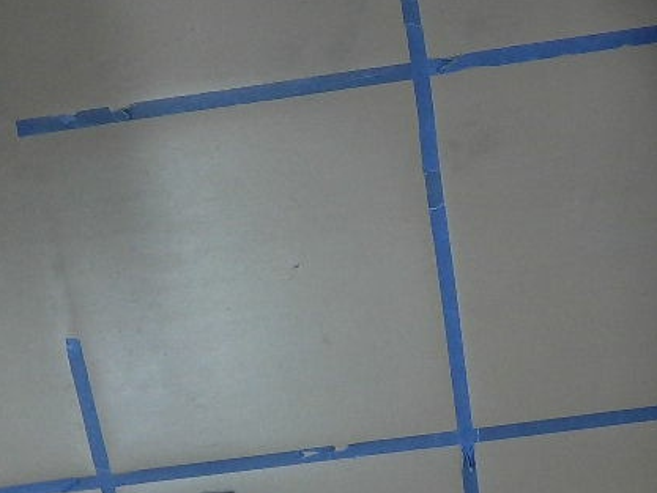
At what distance from the camera does the surface at column 241, row 181 appear?

About 18.0 inches.

What's the depth of the surface at column 342, row 104 in this frame?

About 17.4 inches.

How far off is the surface at column 531, row 200 from whoever took this picture?

About 17.3 inches.

Estimate the distance between the camera and the surface at column 125, row 378.

About 19.5 inches.

Can you tell how far the surface at column 74, row 10 is from the camera?

About 17.6 inches.

What depth would a depth sensor at the camera report for the surface at column 358, row 213?

About 17.9 inches.

